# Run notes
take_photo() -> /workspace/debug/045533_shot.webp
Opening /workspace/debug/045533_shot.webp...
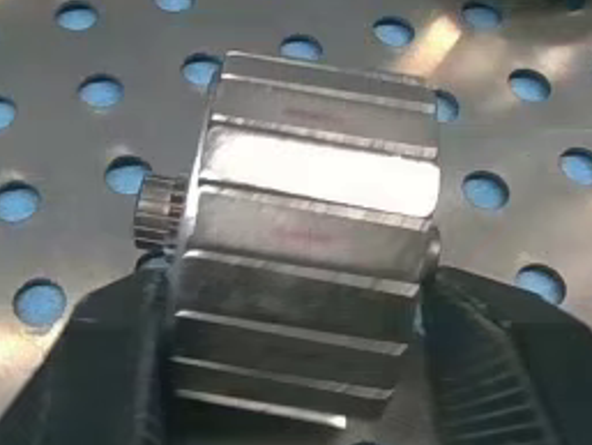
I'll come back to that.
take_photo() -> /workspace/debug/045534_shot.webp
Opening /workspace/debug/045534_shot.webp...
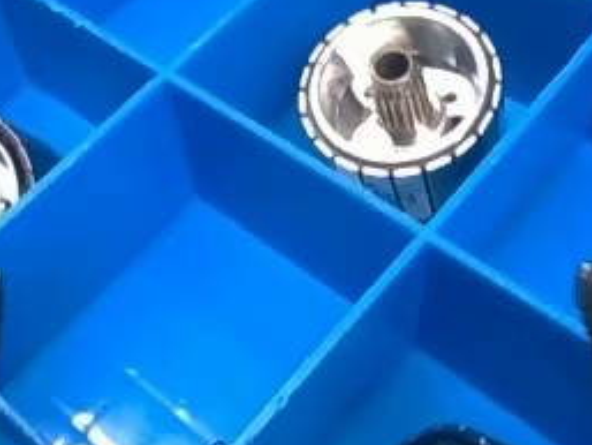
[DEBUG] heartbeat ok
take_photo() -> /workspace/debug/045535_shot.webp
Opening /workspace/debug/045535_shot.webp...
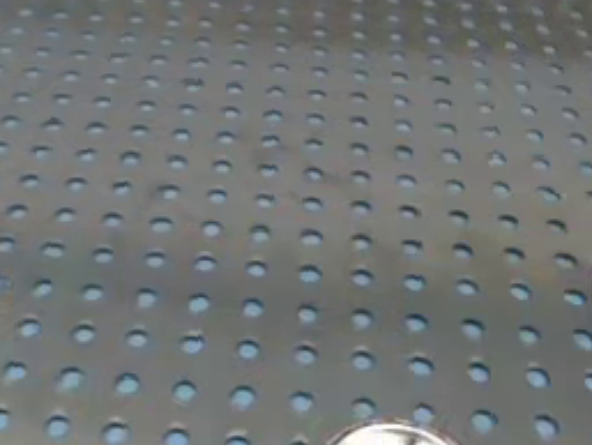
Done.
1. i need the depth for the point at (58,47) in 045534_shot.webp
Approximately 17.8 cm.
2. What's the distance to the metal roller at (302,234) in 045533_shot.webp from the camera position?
Approximately 9.4 cm.
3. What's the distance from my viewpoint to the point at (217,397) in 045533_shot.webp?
Approximately 10.2 cm.
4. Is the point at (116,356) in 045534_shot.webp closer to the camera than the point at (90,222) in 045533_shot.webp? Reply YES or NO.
NO.
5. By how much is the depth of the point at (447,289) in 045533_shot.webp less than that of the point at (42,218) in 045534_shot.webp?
4.7 cm.
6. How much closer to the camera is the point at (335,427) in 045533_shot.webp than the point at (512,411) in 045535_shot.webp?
14.8 cm.
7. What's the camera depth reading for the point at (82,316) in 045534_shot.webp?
Approximately 16.9 cm.
